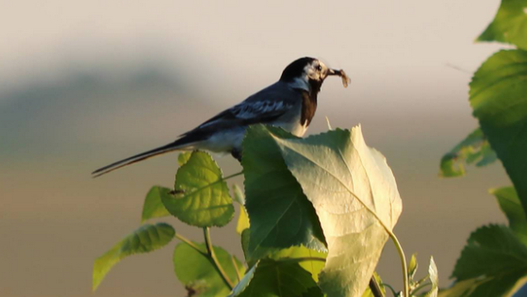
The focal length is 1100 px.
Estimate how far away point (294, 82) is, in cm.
76.8
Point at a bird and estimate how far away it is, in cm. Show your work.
Position in the image: (254, 109)
Edges: (94, 175), (344, 73)
Span in pixels = √((344 - 94)² + (175 - 73)²) = 270 px
True span ≈ 18.0 cm
Distance from the camera = focal length × true span / span in pixels = 1100 × 18.0 / 270 = 73.3 cm
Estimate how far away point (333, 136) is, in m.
0.238
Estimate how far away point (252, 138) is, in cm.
23.6
